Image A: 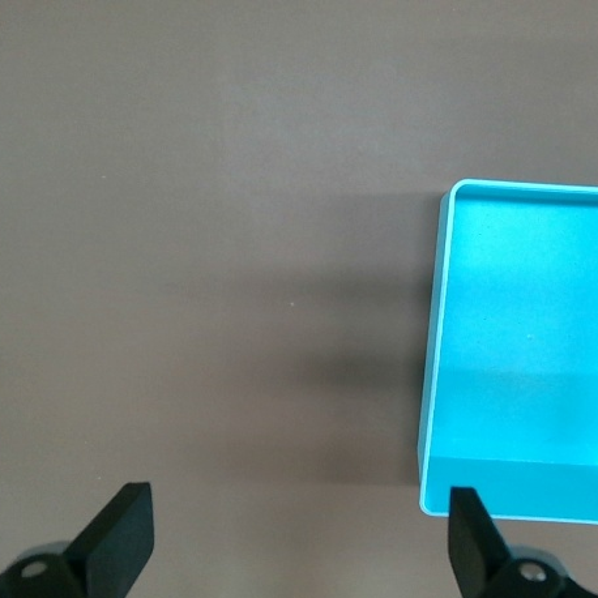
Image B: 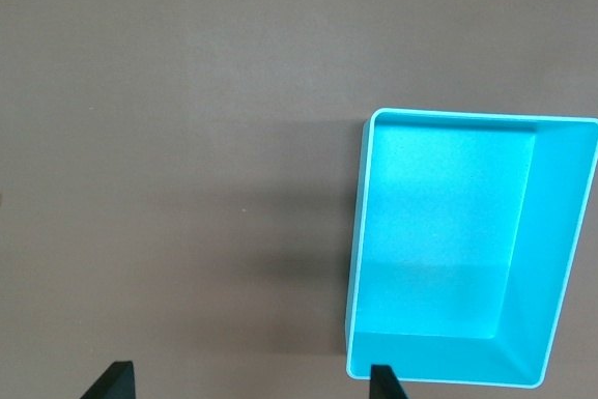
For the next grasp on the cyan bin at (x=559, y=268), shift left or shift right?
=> right
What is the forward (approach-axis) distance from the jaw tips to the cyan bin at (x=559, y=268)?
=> 29 cm
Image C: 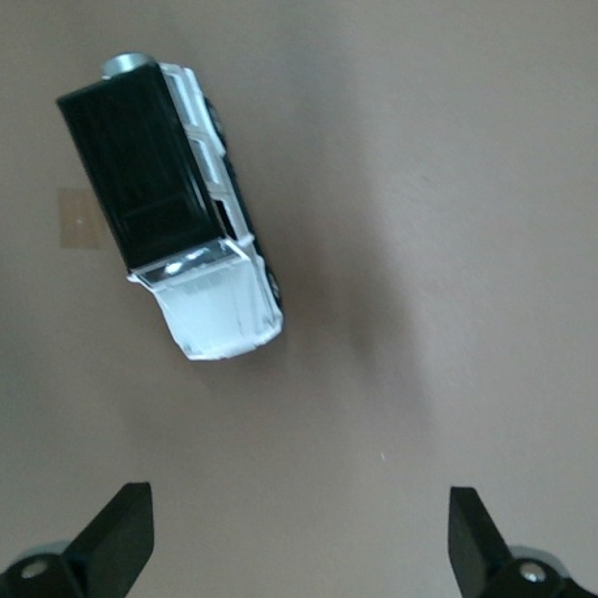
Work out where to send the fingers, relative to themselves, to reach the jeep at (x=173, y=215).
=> left 5 cm, up 9 cm, forward 5 cm
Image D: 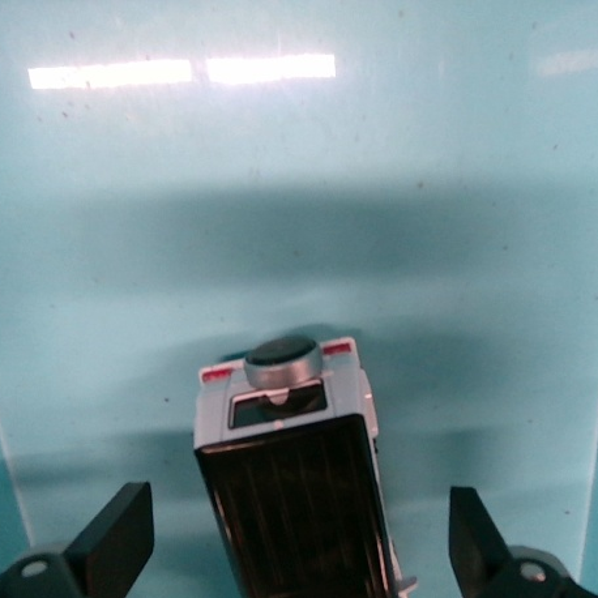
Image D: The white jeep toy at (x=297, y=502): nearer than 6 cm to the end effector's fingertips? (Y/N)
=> Y
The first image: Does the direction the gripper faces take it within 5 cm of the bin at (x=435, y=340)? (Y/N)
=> N
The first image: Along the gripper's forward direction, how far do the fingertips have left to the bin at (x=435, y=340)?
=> 31 cm
